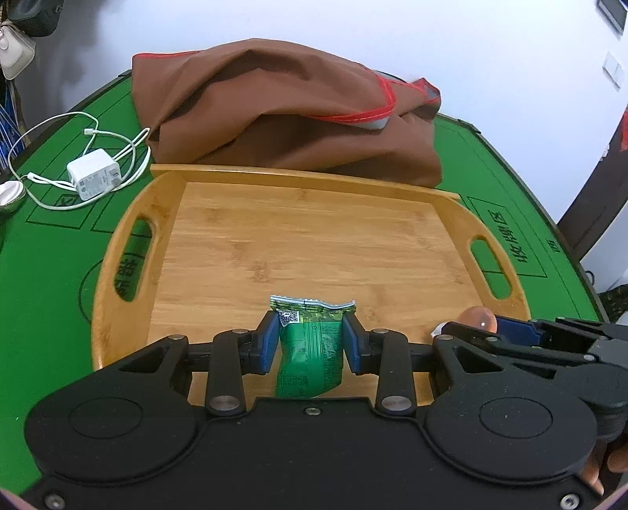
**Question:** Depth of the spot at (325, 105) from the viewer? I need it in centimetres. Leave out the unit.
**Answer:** 26.5

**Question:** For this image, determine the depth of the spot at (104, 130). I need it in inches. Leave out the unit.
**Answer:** 14.1

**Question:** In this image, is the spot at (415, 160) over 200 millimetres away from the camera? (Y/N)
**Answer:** Y

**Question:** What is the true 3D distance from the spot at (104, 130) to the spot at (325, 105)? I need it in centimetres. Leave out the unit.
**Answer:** 36.6

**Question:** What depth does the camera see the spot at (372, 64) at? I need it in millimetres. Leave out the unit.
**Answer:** 630

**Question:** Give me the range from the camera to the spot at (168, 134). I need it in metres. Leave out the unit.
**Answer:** 0.263

